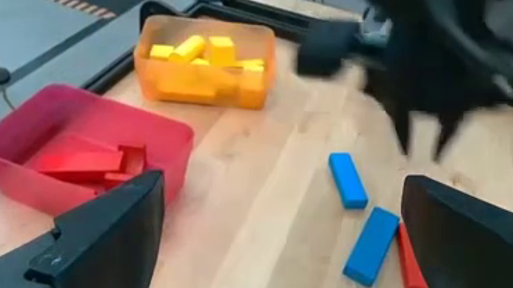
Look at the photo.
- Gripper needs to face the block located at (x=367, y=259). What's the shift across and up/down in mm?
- 105 mm to the right and 216 mm down
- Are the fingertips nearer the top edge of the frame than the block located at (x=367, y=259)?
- Yes
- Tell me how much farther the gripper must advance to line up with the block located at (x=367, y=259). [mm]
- Roughly 262 mm
